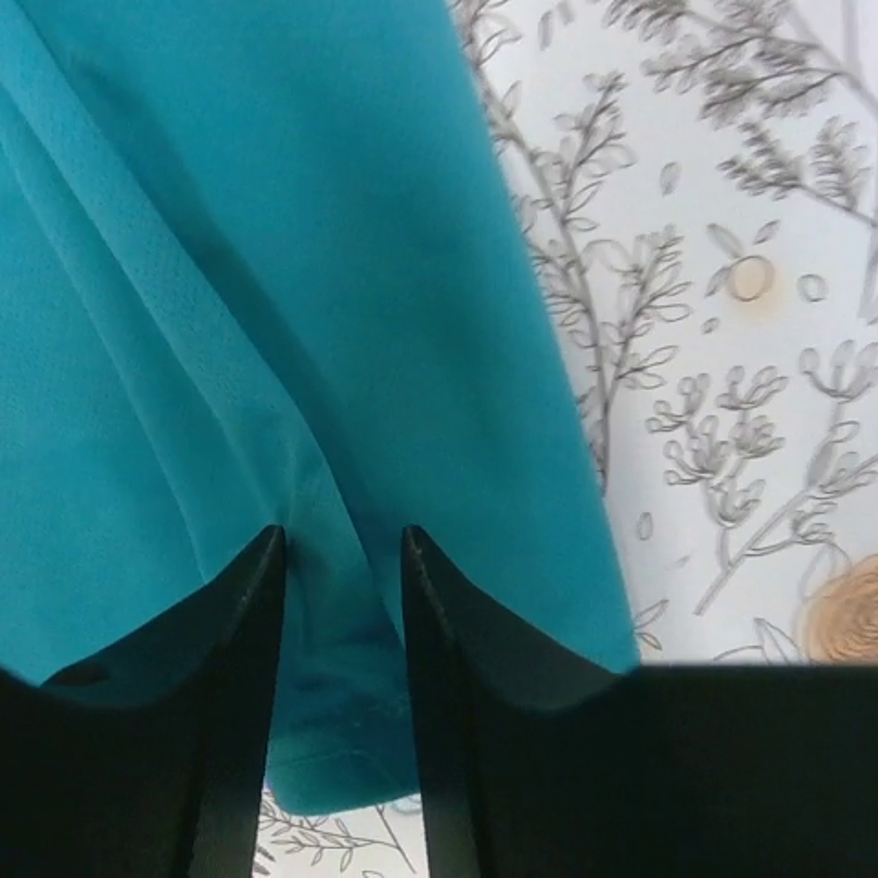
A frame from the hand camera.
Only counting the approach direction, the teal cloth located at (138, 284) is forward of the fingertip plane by 3.2 cm.
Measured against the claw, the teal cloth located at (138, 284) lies left.
